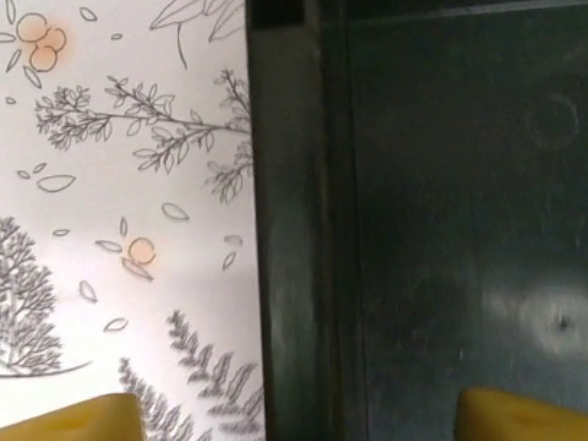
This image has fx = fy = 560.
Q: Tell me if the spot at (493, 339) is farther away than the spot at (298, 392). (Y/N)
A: Y
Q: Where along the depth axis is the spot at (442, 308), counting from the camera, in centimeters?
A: Around 14.0 cm
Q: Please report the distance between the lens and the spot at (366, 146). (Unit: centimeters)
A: Around 14.2 cm
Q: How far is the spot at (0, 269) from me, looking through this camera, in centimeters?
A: Around 16.0 cm
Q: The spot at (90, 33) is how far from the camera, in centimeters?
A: Around 15.6 cm
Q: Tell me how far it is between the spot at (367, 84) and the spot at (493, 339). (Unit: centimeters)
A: Around 7.0 cm
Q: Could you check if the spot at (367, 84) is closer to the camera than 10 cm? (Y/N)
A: N
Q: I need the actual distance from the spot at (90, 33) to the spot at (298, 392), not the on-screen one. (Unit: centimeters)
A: Around 12.8 cm
